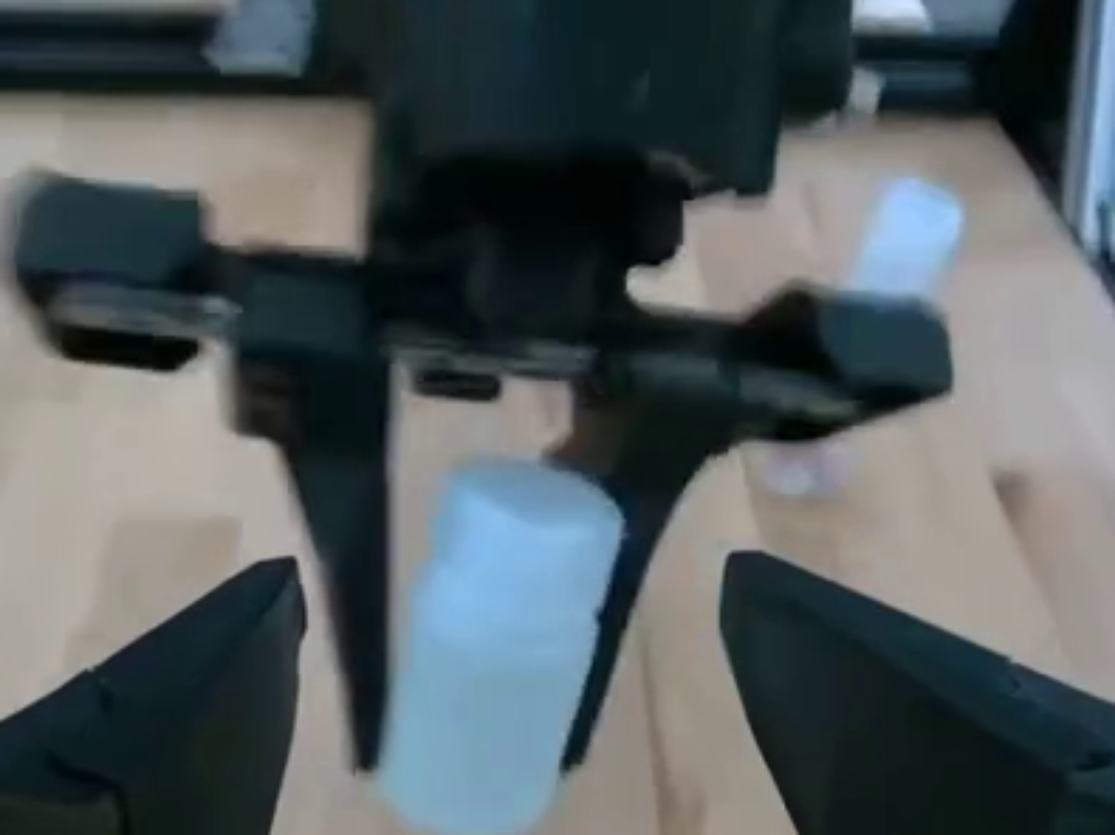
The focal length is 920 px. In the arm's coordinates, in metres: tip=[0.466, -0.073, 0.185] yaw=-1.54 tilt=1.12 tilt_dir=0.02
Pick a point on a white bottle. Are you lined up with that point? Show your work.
White bottle: pixel (489, 638)
Where the gripper would land, going straight down: (483, 786)
Error right in the picture ≈ -0.001 m
Error up in the picture ≈ 0.015 m
Picture right, in the arm's axes = (cos(yaw), sin(yaw)) = (cos(-1.54), sin(-1.54)) = (0.031, -1.000)
Picture up, in the arm's axes = (-sin(yaw), cos(yaw)) = (1.000, 0.031)
Move = error right * picture right + error up * picture up = -0.001 * (0.031, -1.000) + 0.015 * (1.000, 0.031) = (0.015, 0.001) m
New position = tip + move = (0.466, -0.073) + (0.015, 0.001) = (0.481, -0.072) m
Length of the move = sqrt(0.015^2 + 0.001^2) = 0.015 m
Lined up (within 0.02 m)? 0.015 < 0.02, so yes
